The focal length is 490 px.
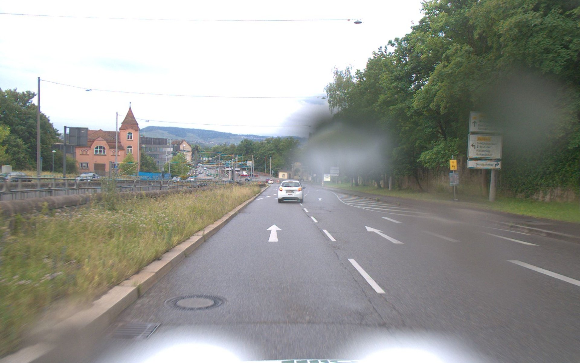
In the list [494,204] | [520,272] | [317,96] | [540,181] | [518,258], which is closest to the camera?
[520,272]

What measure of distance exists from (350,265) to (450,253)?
122 inches

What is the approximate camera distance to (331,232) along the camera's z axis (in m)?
14.3

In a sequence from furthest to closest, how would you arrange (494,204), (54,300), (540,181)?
(540,181) → (494,204) → (54,300)

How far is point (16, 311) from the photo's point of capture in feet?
12.9

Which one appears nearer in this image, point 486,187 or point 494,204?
point 494,204

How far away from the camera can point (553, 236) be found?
13993 mm

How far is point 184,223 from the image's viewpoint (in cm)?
1097

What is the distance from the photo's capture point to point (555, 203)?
2516 cm

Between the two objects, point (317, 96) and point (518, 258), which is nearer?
point (518, 258)

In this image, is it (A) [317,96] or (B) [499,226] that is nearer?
(B) [499,226]

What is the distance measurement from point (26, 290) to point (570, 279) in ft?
25.2

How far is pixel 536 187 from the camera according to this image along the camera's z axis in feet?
95.4

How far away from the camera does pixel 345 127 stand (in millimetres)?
60128

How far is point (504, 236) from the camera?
1385 cm

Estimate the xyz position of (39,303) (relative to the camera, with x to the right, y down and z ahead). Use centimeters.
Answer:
(-250, 116, 477)

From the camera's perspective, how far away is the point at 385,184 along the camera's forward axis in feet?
212

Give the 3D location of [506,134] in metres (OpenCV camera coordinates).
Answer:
(15.81, -3.11, 36.46)

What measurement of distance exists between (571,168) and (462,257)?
746 inches

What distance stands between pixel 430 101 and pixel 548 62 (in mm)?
12008

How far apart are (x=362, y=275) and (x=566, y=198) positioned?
22.7 meters

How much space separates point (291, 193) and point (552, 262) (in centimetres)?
2324

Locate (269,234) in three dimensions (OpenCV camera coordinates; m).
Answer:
(-0.69, 1.47, 13.43)
